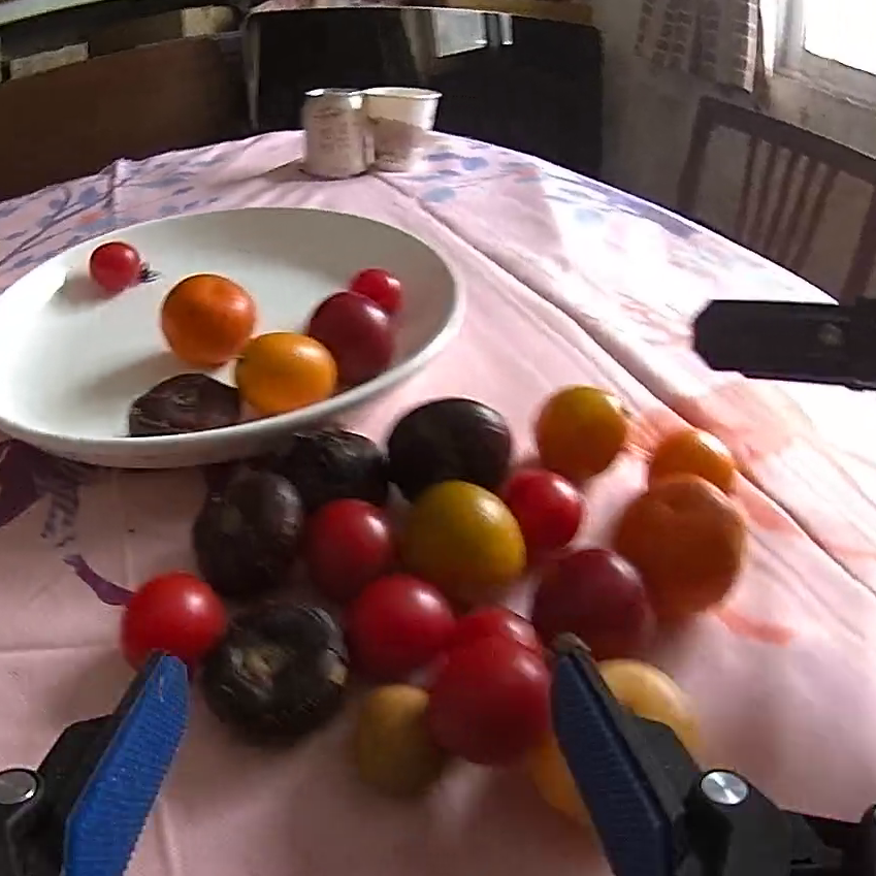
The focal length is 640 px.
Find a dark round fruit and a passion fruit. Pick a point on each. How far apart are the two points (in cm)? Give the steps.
Dark round fruit: at (276, 677), depth ≈ 16.3 cm
Passion fruit: at (248, 527), depth ≈ 19.5 cm
Offset across the image ≈ 4.1 cm
Depth offset = 19.5 − 16.3 = 3.2 cm
Total distance = √(offset across the image² + depth offset²) = √(4.1² + 3.2²) = 5.2 cm
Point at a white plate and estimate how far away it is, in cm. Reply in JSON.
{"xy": [58, 360], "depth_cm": 30.7}
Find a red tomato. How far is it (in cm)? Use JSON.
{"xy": [172, 612], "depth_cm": 17.3}
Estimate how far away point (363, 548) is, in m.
0.190
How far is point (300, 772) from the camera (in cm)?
16.0
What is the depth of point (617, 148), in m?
1.481
